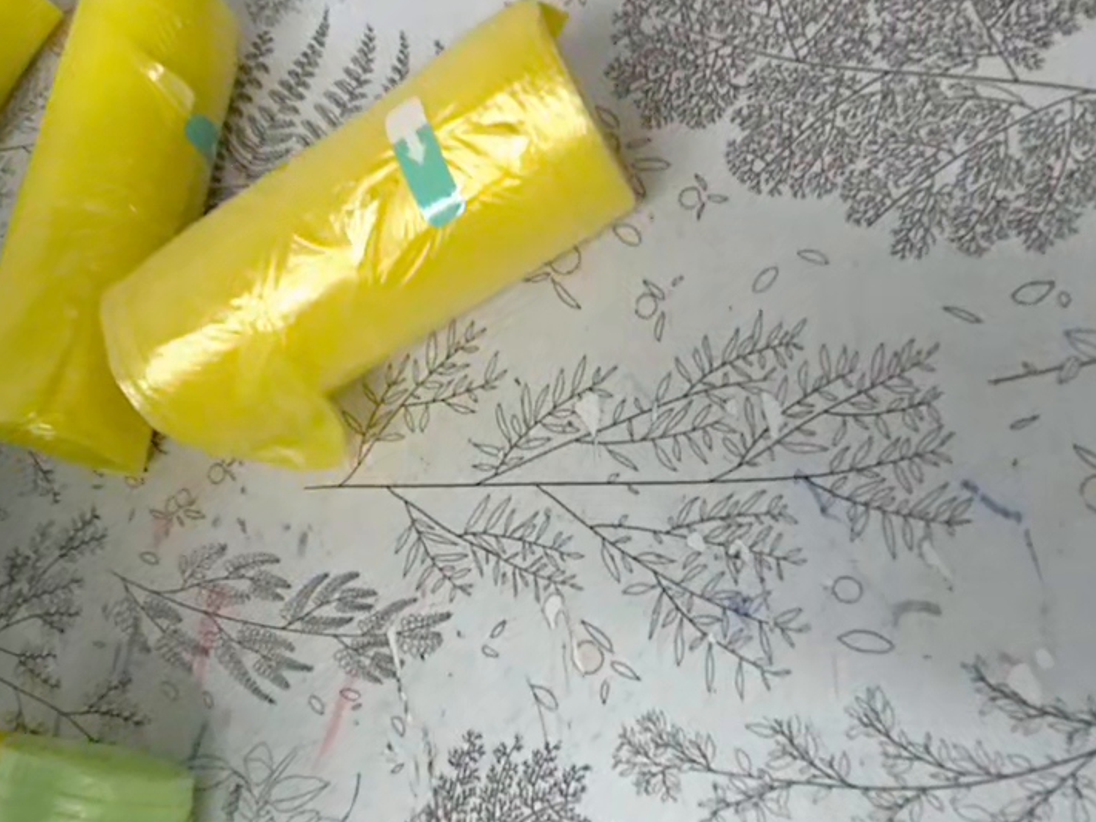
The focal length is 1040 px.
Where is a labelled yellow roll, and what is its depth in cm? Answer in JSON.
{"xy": [464, 179], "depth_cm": 23.6}
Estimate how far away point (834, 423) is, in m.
0.24
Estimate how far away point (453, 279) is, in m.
0.25
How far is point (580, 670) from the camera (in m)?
0.25
